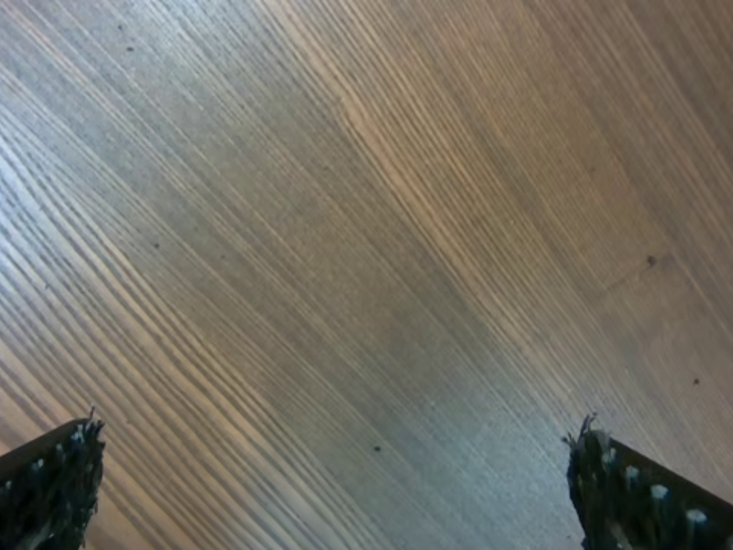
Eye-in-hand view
the depth at point column 382, row 291?
Approx. 25.7 cm

In the actual world, point column 98, row 34 is how far from point column 382, row 291?
Approx. 17.6 cm

Which is closer to where the photo was taken from, point column 185, row 219 or point column 513, row 332?
Point column 185, row 219

Tell me the distance between the camera and point column 565, row 66.
Approx. 23.7 cm

Work out how far point column 565, row 66 is from point column 451, row 34.
Approx. 5.7 cm

what's the real distance point column 513, row 332 to point column 147, row 269
Approx. 19.4 cm

Where along the depth axis is point column 147, row 269, counting from the camera?
Approx. 24.1 cm

